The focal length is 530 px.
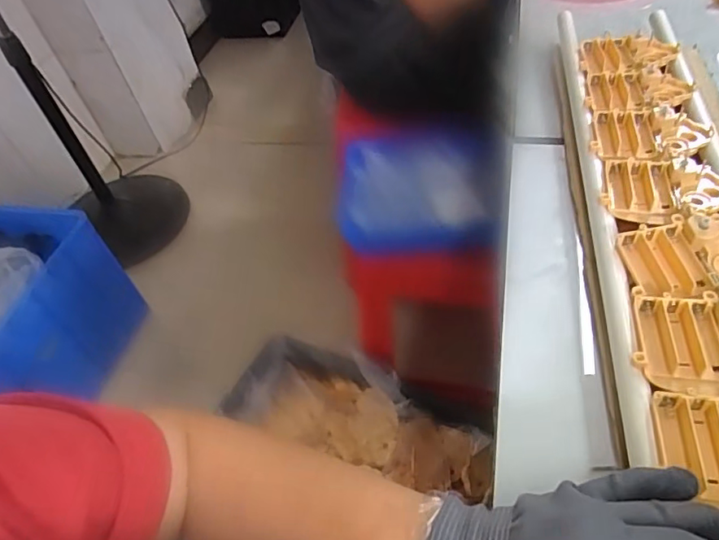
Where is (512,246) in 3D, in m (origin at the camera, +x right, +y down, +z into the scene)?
(0.129, -0.020, 0.437)

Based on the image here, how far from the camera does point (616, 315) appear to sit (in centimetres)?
35.9

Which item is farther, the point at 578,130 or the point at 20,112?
the point at 20,112

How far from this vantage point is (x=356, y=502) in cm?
30.4

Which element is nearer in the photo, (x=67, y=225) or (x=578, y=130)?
(x=578, y=130)

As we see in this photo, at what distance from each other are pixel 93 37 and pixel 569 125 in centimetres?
156.2

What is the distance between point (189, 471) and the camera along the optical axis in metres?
0.344

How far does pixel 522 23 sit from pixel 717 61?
36.0 centimetres

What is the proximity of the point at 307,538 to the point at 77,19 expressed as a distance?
169.5 cm

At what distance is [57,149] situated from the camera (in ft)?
5.065

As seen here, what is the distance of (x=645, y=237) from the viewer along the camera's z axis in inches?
15.01

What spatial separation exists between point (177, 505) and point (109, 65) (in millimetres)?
1698

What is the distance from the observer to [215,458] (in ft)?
1.127

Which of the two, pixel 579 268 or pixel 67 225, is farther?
pixel 67 225

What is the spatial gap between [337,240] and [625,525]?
1345 mm

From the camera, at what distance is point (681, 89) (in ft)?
1.626

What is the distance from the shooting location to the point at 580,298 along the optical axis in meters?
0.397

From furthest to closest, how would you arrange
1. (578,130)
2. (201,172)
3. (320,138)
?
(201,172) > (320,138) > (578,130)

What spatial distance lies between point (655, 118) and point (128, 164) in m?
1.872

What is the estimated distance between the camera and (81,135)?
1587mm

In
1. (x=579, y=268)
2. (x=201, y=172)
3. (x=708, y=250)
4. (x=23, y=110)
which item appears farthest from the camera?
(x=201, y=172)

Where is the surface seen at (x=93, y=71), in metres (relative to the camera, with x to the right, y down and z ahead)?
(-0.819, -0.618, 1.706)

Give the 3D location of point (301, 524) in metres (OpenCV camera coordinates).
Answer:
(-0.032, 0.143, 0.308)
